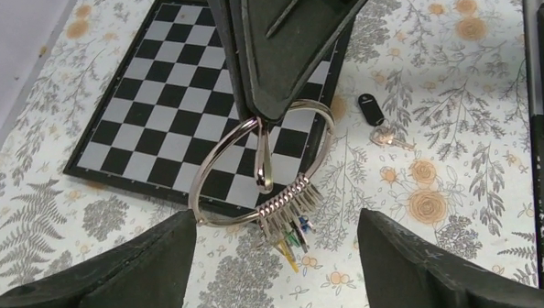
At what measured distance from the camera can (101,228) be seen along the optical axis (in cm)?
49.1

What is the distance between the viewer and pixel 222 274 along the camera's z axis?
1.432 feet

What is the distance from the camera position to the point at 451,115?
0.473m

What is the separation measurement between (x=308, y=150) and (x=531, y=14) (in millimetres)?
354

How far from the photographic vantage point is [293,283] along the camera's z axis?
0.418 m

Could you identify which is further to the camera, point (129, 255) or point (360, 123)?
point (360, 123)

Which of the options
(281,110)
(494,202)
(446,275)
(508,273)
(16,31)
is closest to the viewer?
(446,275)

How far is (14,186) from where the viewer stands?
546mm

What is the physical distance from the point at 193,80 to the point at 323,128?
0.195 m

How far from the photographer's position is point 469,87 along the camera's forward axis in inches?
19.10

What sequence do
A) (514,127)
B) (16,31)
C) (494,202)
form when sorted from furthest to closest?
(16,31)
(514,127)
(494,202)

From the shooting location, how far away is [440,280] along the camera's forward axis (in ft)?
0.258

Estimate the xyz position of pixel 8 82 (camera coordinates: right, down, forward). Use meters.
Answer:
(-0.412, -0.111, 0.623)

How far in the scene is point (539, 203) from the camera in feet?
1.339

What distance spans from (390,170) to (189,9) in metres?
0.386

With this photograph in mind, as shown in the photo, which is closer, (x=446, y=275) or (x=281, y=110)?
(x=446, y=275)

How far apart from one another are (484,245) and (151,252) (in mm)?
398

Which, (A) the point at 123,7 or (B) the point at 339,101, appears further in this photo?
(A) the point at 123,7

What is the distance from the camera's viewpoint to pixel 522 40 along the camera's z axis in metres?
0.500

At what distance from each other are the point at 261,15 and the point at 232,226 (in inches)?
13.05

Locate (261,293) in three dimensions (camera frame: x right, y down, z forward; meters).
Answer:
(-0.011, 0.151, 0.420)

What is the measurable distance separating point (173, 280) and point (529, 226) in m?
0.412

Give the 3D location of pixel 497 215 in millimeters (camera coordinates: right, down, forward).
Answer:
(241, 66, 410)
